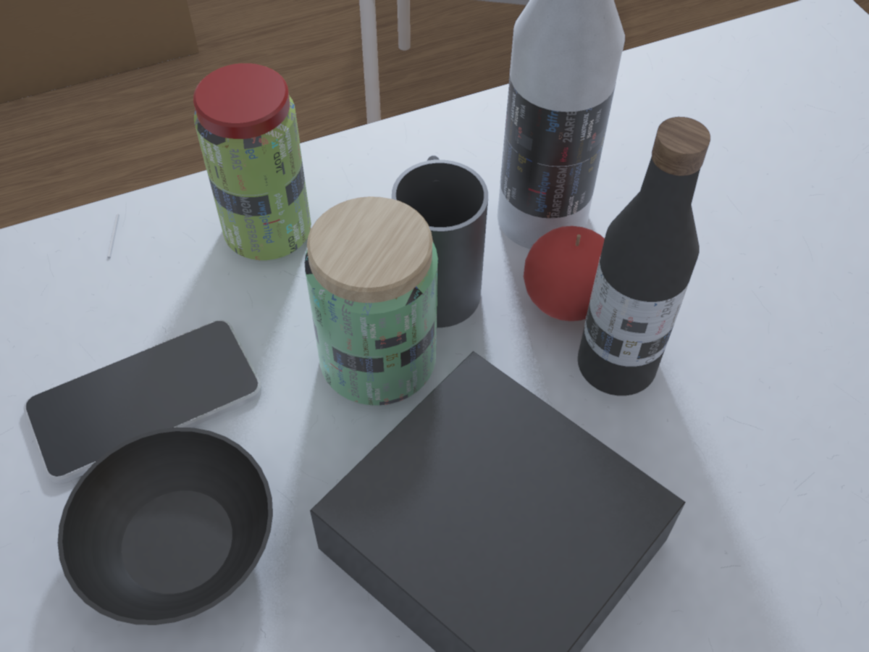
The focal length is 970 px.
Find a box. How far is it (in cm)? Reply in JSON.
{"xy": [494, 520], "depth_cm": 59.0}
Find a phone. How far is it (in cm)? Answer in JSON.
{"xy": [140, 398], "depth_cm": 70.0}
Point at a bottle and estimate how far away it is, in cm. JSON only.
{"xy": [645, 266], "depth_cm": 59.7}
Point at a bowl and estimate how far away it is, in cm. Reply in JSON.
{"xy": [165, 526], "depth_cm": 64.7}
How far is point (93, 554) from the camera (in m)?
0.622
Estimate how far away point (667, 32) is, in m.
2.326
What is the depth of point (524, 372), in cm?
72.5
